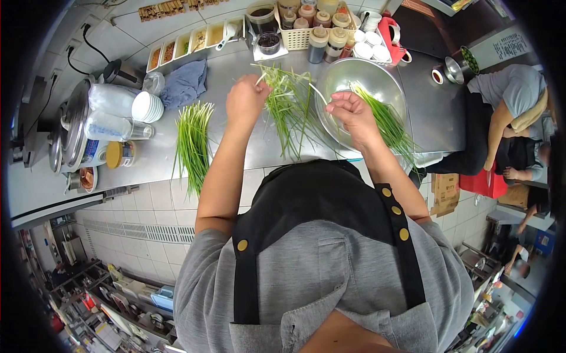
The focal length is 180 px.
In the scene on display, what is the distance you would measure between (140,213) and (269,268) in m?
2.117

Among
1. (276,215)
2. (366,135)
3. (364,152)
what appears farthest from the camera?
(364,152)

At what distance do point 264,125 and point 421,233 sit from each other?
1.747ft

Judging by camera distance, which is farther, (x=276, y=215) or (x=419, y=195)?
(x=419, y=195)

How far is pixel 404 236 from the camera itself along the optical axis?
17.8cm

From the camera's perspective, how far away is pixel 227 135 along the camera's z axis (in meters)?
0.341

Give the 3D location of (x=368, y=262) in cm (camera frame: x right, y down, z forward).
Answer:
(8.9, 9.4, 16.7)

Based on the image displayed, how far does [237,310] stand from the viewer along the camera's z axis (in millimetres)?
145

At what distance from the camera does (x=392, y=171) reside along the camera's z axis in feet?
0.995

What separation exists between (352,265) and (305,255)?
5.3 cm

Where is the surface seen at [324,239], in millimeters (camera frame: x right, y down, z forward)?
(43, 71, 195)

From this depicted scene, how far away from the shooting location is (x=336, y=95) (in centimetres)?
34.5

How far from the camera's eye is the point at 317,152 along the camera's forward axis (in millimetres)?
589

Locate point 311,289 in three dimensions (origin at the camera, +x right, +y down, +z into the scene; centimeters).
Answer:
(2.5, 11.1, 15.3)

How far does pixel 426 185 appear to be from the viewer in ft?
4.577

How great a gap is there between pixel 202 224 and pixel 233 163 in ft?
0.468

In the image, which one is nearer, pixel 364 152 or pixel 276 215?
pixel 276 215

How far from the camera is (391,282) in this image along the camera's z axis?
0.467 feet

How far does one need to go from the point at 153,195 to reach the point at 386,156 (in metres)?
1.903

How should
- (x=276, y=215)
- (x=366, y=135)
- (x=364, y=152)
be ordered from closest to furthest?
(x=276, y=215) < (x=366, y=135) < (x=364, y=152)

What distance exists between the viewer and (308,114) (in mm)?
580

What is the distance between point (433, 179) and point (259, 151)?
1743 millimetres
